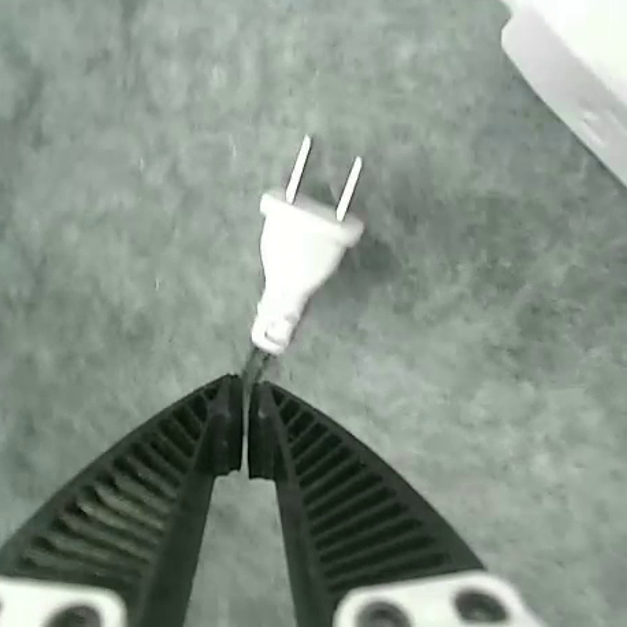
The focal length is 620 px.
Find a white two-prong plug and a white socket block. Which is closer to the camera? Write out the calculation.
White two-prong plug: at (308, 251), depth ≈ 14.6 cm
White socket block: at (623, 66), depth ≈ 11.4 cm
Comparison: 11.4 < 14.6
Answer: white socket block
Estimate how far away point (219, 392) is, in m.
0.120
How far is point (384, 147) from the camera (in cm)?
15.0
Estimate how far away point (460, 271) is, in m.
0.152
